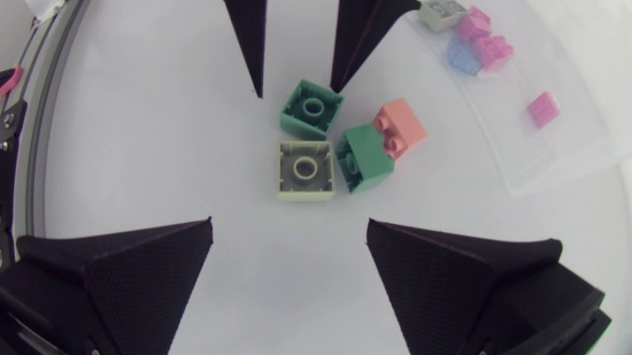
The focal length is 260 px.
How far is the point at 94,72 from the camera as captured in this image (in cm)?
17.2

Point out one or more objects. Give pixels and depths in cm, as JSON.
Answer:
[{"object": "dark green brick", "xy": [311, 108], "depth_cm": 16.8}]

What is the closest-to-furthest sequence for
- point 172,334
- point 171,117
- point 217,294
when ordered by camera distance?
1. point 172,334
2. point 217,294
3. point 171,117

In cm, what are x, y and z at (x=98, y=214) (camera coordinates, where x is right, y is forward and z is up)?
(-15.4, 13.8, -3.0)

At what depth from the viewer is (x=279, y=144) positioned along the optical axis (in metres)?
0.149

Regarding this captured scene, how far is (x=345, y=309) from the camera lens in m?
0.145

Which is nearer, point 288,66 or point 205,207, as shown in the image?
point 205,207

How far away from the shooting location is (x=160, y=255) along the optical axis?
63 mm

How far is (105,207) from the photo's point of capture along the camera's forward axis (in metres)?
0.141

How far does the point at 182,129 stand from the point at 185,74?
0.175 feet

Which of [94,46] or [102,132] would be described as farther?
[94,46]

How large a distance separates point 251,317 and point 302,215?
0.071 m

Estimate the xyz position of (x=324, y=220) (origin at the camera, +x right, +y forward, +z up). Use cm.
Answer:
(0.6, 16.1, -2.6)

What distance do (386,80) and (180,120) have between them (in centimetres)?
16.6

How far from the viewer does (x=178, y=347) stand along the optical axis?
12.2 centimetres

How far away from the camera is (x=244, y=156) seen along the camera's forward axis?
0.548 feet

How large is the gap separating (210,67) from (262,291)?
172mm

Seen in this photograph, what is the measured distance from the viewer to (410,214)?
16.9 cm
